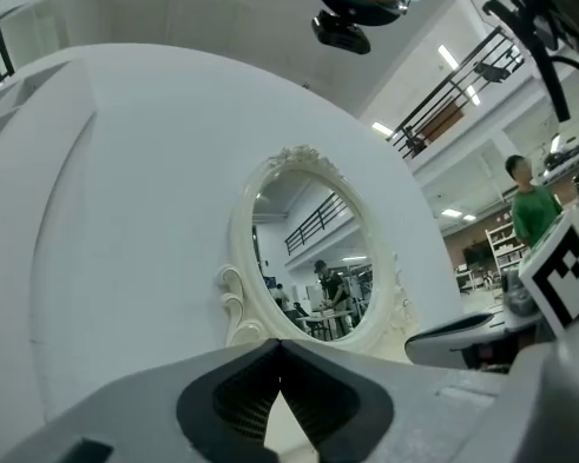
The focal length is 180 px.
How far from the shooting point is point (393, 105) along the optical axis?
3.764 metres

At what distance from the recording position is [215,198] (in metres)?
0.483

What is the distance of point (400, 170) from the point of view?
1.136 metres

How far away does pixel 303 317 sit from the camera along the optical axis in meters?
0.427

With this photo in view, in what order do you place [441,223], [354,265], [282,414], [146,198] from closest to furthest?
[282,414] → [146,198] → [354,265] → [441,223]

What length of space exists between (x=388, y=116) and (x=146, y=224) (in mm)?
5691

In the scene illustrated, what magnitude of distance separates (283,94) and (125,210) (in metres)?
1.035

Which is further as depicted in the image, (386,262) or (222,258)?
(386,262)

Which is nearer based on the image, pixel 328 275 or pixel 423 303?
pixel 328 275

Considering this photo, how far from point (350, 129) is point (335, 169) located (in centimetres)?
63.9

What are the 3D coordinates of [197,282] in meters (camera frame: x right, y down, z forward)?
(-0.215, 0.115, 0.372)

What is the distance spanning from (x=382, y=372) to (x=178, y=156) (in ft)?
2.168

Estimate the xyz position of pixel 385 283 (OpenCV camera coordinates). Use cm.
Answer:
(33.0, 17.1, 55.6)

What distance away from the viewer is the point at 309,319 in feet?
1.417

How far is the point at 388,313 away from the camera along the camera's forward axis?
1.599ft

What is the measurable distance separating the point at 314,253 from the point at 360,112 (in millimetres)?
5274

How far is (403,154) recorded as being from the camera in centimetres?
326.2

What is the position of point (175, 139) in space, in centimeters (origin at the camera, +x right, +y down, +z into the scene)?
(-38.3, -32.7, 51.7)

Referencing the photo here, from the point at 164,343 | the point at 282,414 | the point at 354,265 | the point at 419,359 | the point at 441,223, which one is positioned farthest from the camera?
the point at 441,223

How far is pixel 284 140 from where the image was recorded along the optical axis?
2.361 feet

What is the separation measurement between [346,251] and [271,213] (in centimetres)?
28.5

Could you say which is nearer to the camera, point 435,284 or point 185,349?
point 185,349

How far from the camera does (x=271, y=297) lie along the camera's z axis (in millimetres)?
380
